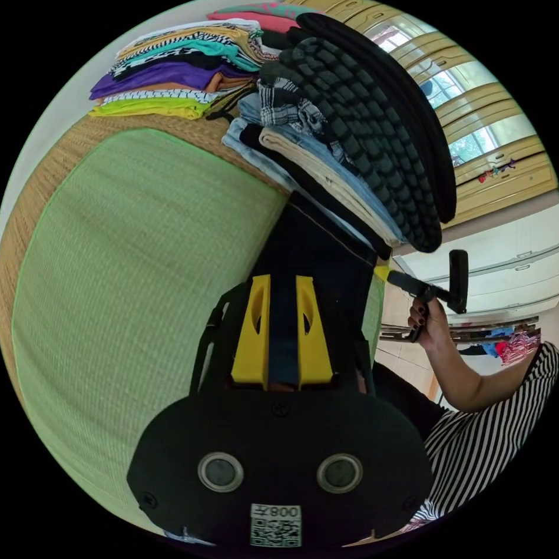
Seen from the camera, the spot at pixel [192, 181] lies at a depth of 25.1 cm.
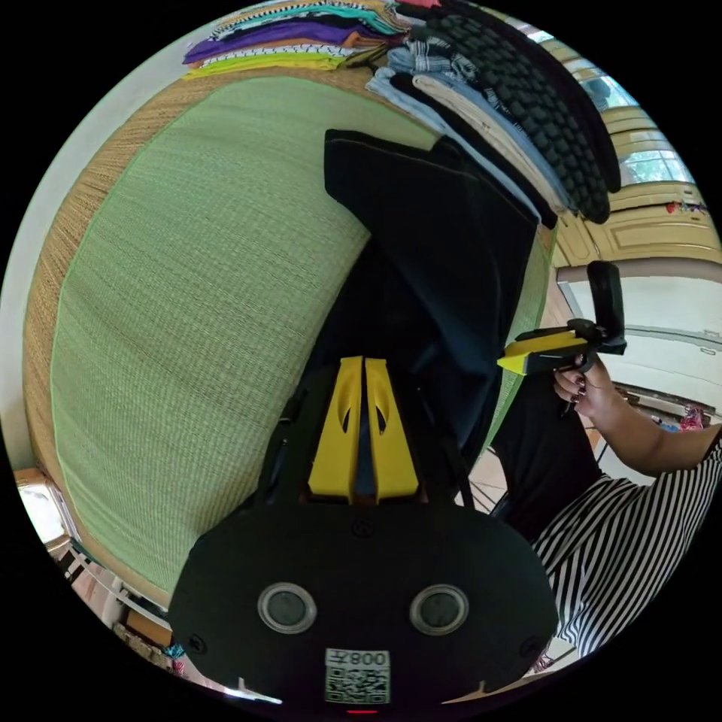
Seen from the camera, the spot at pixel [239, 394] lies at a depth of 12.9 cm.
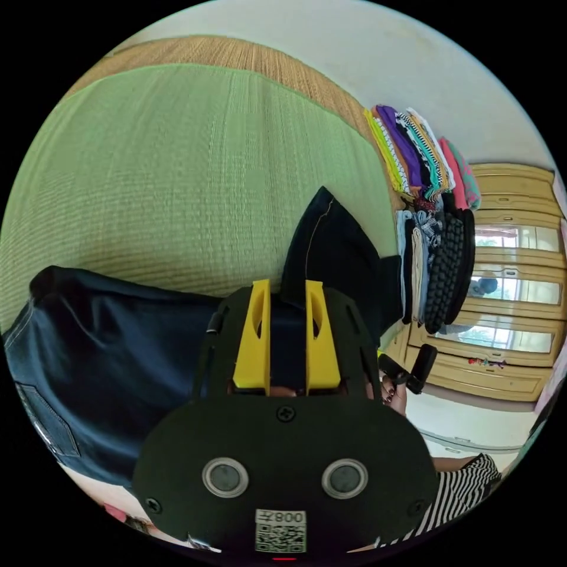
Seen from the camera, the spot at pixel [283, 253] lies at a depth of 24.0 cm.
